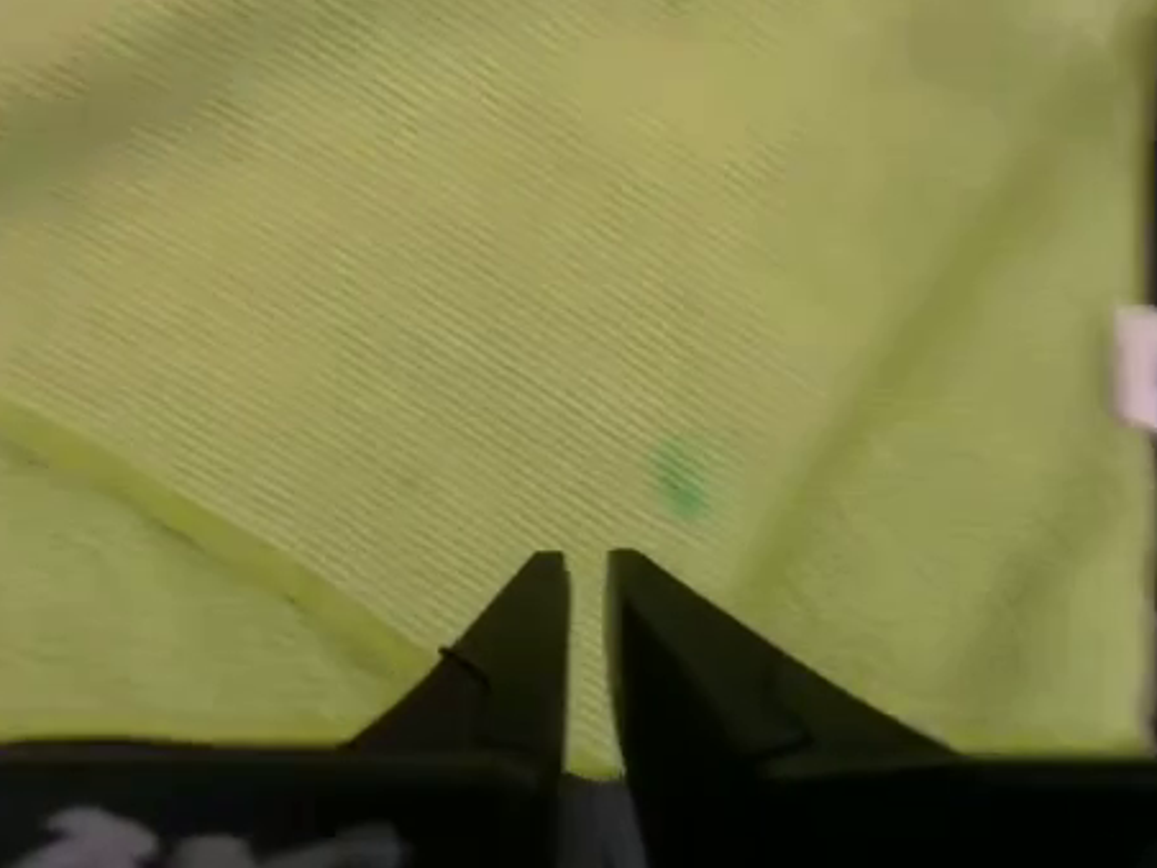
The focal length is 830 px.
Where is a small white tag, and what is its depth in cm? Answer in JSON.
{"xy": [1155, 336], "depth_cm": 14.8}
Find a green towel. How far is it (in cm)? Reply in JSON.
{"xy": [423, 275], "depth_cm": 14.2}
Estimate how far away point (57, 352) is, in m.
0.142
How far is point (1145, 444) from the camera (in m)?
0.148
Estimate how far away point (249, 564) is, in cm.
14.2
